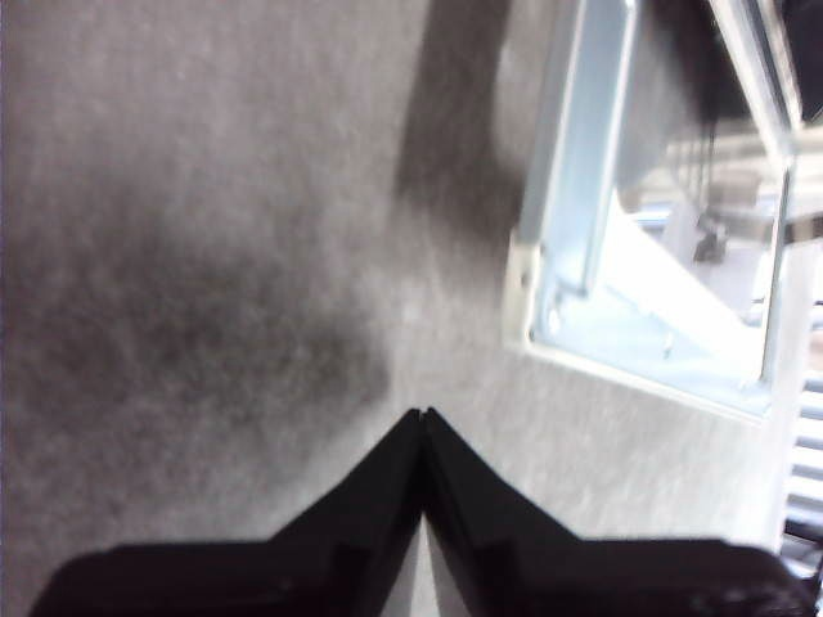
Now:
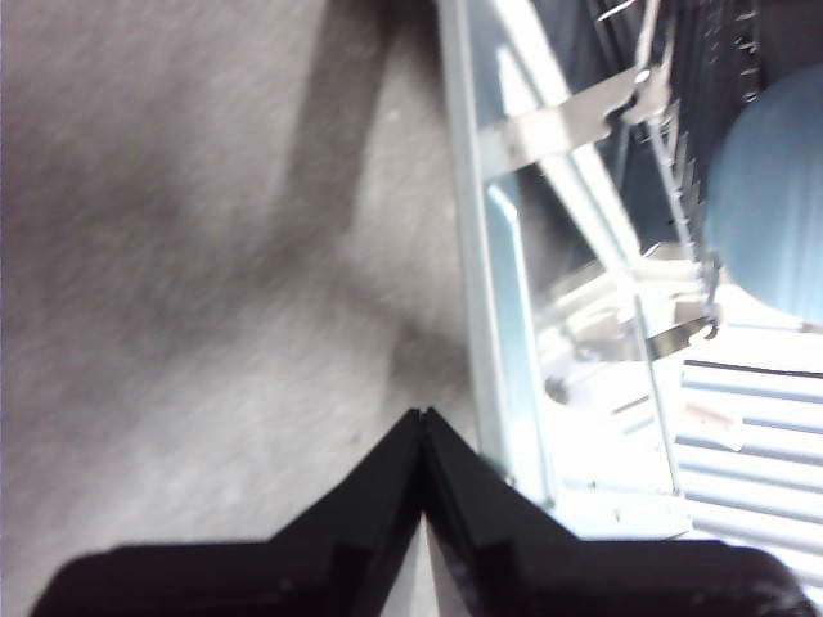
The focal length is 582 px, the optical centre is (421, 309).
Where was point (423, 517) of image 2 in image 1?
on the gripper
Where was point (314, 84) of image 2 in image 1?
out of view
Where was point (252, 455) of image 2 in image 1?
[440, 287]
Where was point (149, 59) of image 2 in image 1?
out of view
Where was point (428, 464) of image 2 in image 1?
on the gripper
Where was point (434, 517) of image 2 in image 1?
on the gripper
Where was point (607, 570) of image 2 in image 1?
on the gripper
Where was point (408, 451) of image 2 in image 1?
on the gripper
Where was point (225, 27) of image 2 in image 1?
out of view
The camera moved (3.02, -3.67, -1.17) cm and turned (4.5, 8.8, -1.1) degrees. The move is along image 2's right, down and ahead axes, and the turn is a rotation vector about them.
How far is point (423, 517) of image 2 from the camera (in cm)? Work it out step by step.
Same point in image 1: it moves with the camera, so can't triangulate
Depth ≈ 11.6 cm
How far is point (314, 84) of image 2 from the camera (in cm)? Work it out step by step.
Same point in image 1: out of view, so can't triangulate
Depth ≈ 18.3 cm
